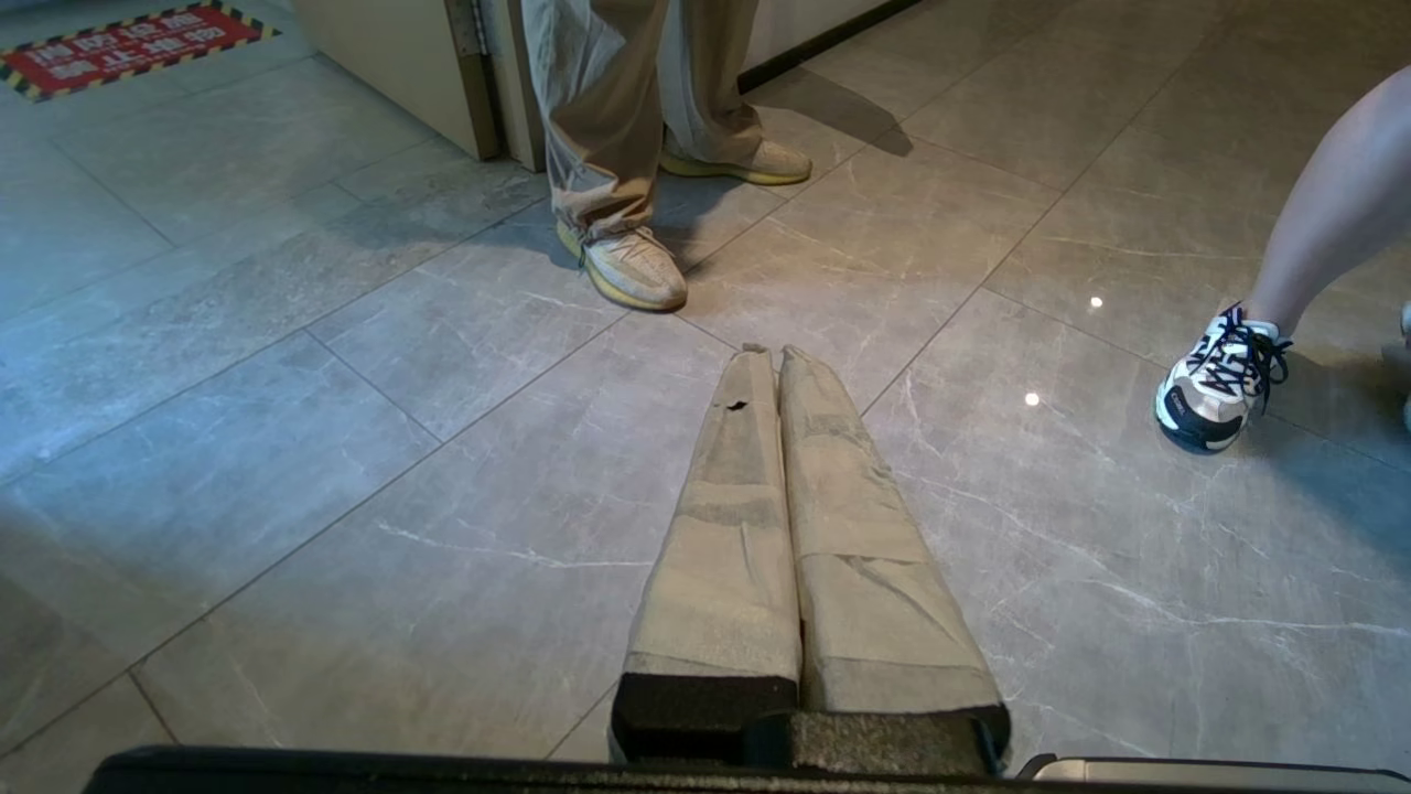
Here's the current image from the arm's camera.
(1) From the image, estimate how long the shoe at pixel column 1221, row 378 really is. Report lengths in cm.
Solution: 20.5 centimetres
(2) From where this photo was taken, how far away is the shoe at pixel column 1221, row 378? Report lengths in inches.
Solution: 39.2 inches
